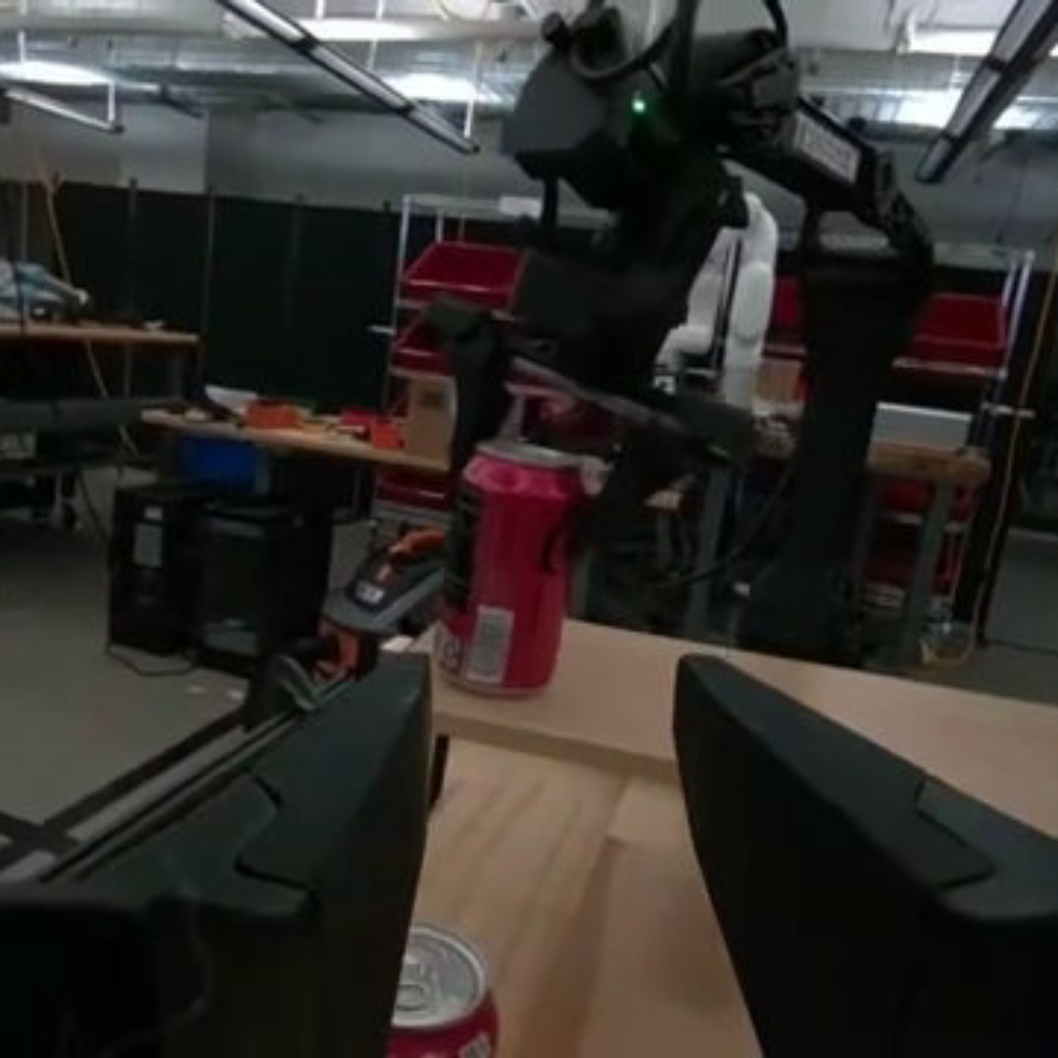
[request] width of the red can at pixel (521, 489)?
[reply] 6.1 cm
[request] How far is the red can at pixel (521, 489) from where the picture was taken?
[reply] 46.2 cm
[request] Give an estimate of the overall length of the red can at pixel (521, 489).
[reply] 12.8 cm
